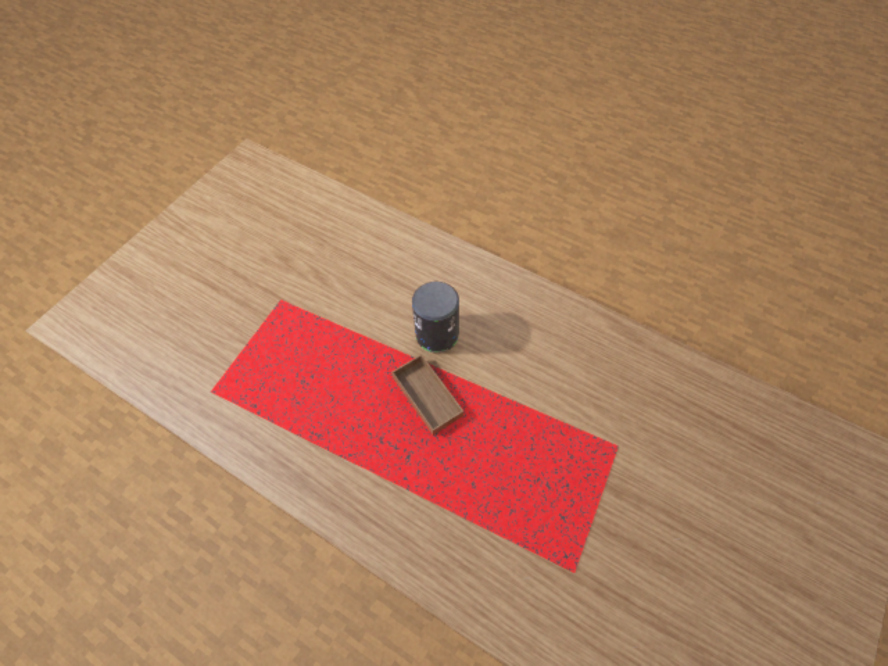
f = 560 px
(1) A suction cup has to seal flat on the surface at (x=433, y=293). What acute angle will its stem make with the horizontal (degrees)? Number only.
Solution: 90
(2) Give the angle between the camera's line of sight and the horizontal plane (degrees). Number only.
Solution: 60
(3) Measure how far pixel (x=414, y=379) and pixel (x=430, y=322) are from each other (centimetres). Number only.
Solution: 11.3
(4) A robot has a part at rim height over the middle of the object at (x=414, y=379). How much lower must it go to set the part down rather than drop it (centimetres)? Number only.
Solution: 1.9
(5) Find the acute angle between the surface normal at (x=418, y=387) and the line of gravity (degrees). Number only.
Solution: 0
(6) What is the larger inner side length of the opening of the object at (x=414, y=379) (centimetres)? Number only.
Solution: 11.6
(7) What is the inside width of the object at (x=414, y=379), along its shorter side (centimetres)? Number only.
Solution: 5.3
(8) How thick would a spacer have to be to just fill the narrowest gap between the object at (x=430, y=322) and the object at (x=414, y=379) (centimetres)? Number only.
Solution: 1.8
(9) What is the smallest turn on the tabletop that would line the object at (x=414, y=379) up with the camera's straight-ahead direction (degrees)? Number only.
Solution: 33
